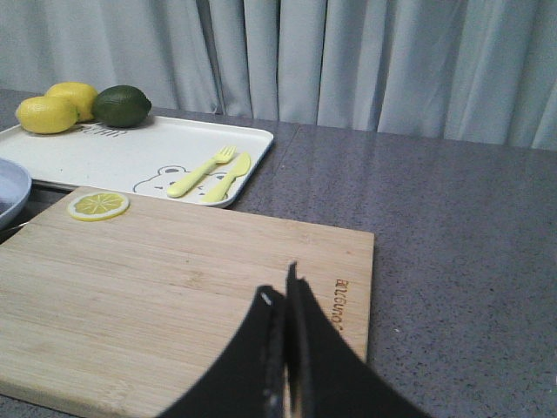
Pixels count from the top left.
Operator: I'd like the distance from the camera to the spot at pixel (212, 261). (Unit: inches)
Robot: 14.9 in
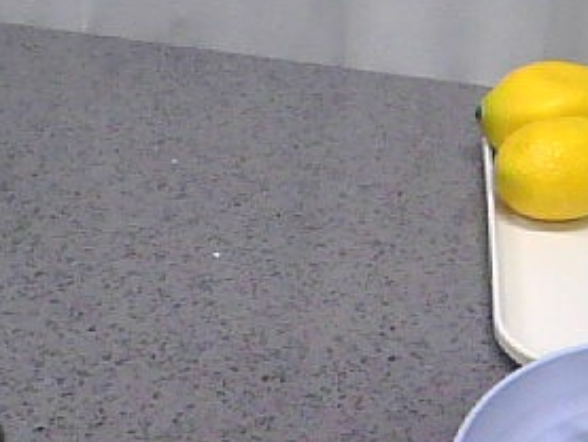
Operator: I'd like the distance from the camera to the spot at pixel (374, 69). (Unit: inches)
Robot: 29.5 in
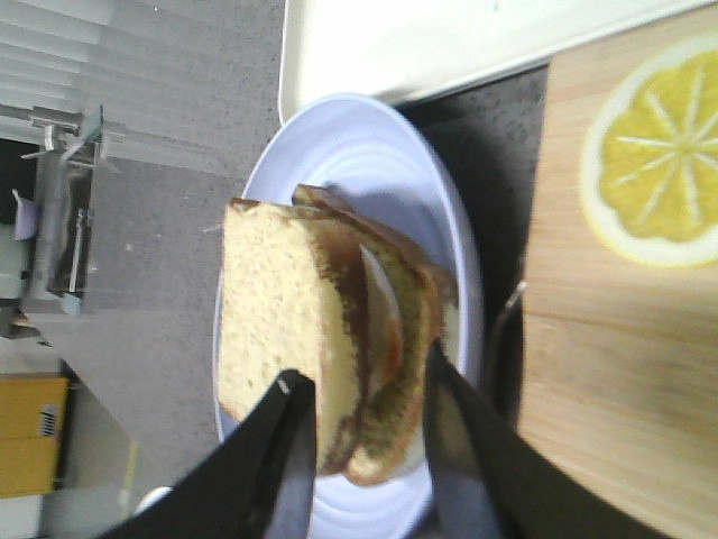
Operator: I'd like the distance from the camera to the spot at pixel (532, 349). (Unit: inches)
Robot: 7.3 in
